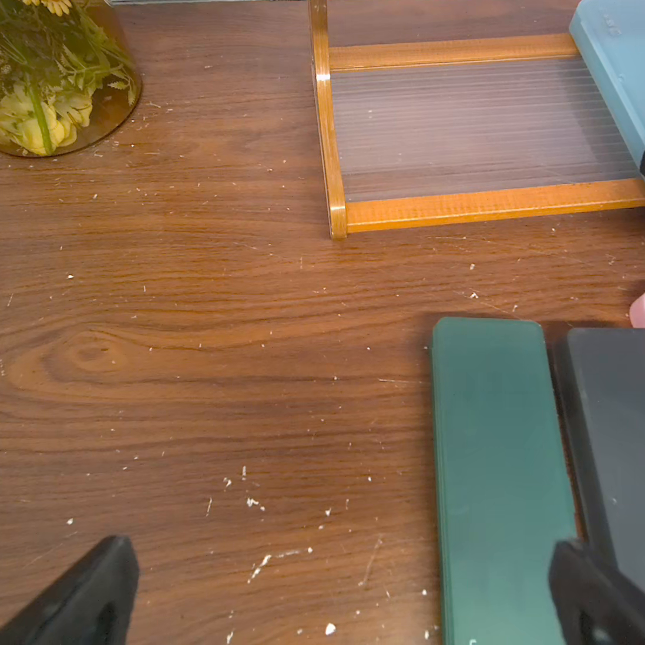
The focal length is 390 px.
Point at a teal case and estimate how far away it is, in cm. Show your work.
Pixel: (504, 496)
Edges: (437, 484), (568, 478)
Apparent size = √((568 − 437)² + (484 − 478)²) = 131 px
Actual size ≈ 7.3 cm
Distance from the camera = focal length × actual size / apparent size = 390 × 7.3 / 131 = 21.7 cm
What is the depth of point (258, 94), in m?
0.375
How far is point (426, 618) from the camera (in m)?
0.214
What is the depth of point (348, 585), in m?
0.219
